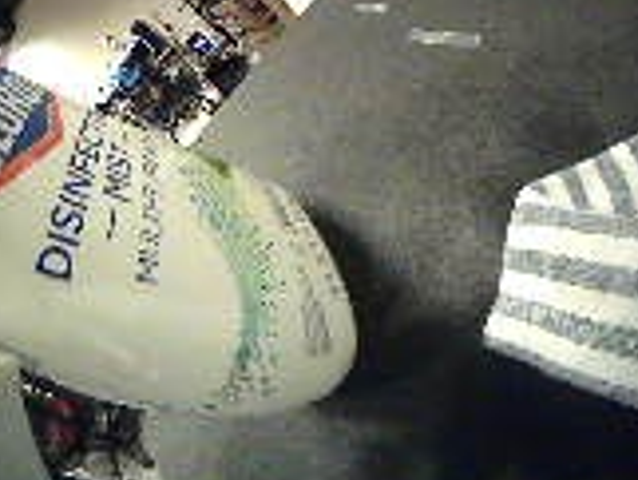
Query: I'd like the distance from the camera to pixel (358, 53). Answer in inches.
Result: about 6.8 in
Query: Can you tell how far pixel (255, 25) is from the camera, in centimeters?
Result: about 89.3 cm
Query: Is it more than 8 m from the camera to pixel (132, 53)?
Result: no
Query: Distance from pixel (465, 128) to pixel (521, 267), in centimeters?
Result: about 6.1 cm
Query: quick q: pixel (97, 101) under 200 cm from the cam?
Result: no
